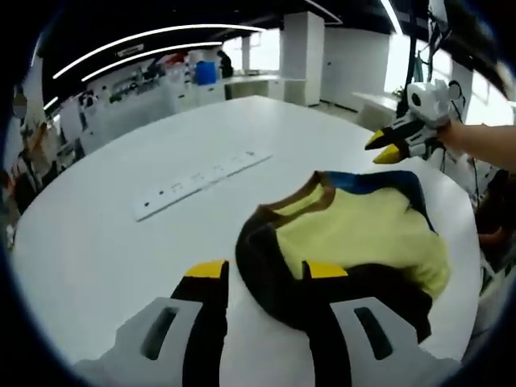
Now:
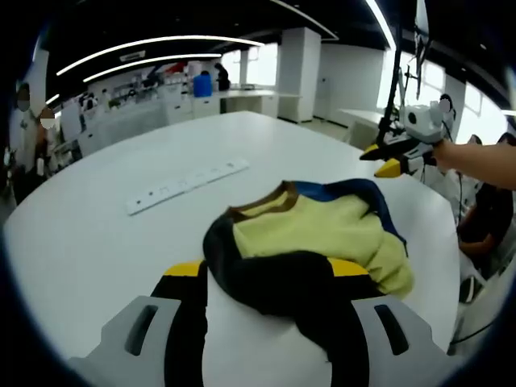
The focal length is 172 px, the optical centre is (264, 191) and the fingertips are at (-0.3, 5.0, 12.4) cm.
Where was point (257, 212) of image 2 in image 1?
[294, 210]
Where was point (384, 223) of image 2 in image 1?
[426, 218]
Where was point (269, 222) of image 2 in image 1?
[311, 222]
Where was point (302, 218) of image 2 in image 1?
[344, 216]
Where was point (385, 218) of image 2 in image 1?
[423, 211]
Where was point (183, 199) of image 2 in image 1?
[201, 197]
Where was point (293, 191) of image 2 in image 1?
[329, 184]
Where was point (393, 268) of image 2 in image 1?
[438, 267]
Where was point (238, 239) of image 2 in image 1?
[282, 245]
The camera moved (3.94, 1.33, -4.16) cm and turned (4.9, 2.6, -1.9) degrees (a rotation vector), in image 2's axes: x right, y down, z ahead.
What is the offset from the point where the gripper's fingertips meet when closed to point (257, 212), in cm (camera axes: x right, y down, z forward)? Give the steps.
Same point in image 1: (294, 210)
Lens distortion: small
Without the rotation = (294, 210) rotated by (-4.9, -2.6, 1.9) degrees = (285, 226)
Shift in x = 285 - 257 = 28 px
Pixels from centre = 285 - 264 = 21 px
Depth = (focal length * move right - pixels from centre * move ahead) / shift = (172 * 3.94 - 21 * (-4.16)) / 28 = (677.68 - (-87.36)) / 28 = 765.04 / 28 = 27.3 cm
Right of the camera = (x - centre x) * depth / focal length = (257 - 264) * 27.3 / 172 = -1.1 cm
Down from the camera = (y - centre y) * depth / focal length = (212 - 191) * 27.3 / 172 = 3.3 cm
Offset = (right, down, depth) - fingertips = (-1.1, 3.3, 27.3) - (-0.3, 5.0, 12.4) = (-0.8, -1.7, 14.9) cm
Between the fingers? no
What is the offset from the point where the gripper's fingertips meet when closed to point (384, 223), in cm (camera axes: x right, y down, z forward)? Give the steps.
Same point in image 1: (426, 218)
Lens distortion: too large to triangulate
Estimated depth ~ 23.0 cm
Right of the camera ~ 20.0 cm
Down from the camera ~ 5.4 cm
Offset = (right, down, depth) - fingertips = (20.0, 5.4, 23.0) - (-0.3, 5.0, 12.4) = (20.3, 0.4, 10.6) cm
Between the fingers? no
